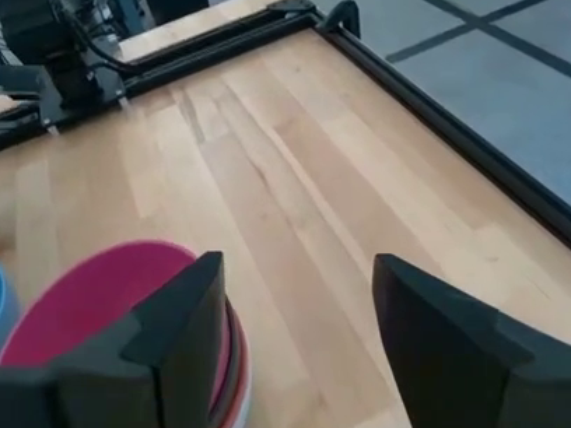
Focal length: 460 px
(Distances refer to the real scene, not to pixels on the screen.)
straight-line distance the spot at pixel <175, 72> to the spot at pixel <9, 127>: 250 millimetres
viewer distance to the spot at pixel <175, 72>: 670 millimetres
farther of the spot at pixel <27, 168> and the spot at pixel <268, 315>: the spot at pixel <27, 168>
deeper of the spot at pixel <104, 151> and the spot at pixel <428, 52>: the spot at pixel <428, 52>
